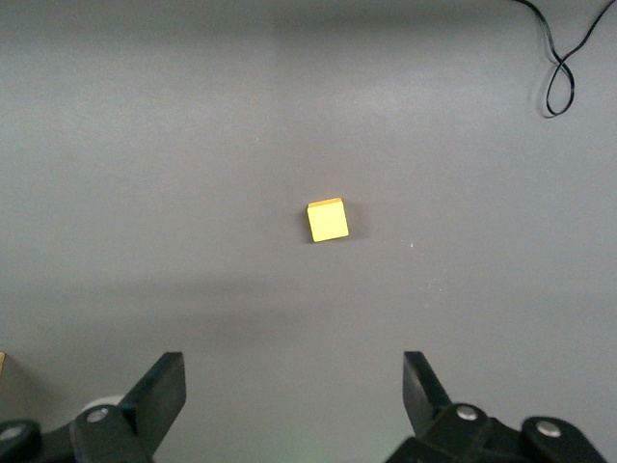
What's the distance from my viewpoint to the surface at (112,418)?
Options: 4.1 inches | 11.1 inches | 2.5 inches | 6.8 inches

4.1 inches

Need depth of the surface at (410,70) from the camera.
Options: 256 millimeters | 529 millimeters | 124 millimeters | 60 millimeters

529 millimeters

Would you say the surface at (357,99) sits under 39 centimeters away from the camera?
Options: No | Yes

No

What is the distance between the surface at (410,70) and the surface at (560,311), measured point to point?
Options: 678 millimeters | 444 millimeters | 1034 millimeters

444 millimeters

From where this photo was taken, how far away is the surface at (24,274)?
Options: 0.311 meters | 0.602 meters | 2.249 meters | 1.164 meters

0.602 meters

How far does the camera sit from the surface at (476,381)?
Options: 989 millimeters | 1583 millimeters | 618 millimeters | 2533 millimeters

618 millimeters

